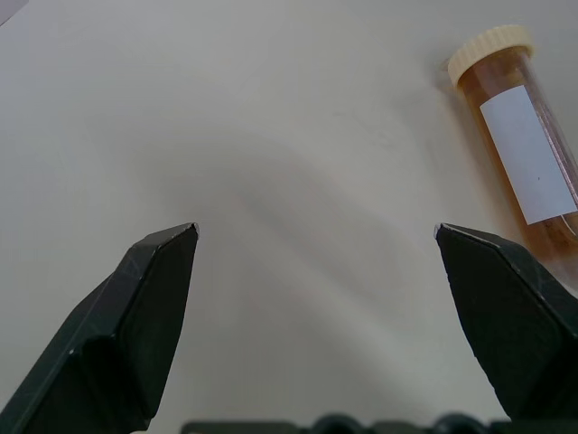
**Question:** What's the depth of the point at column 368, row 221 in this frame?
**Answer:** 15.8 cm

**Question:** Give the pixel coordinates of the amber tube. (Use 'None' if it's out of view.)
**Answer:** column 524, row 164

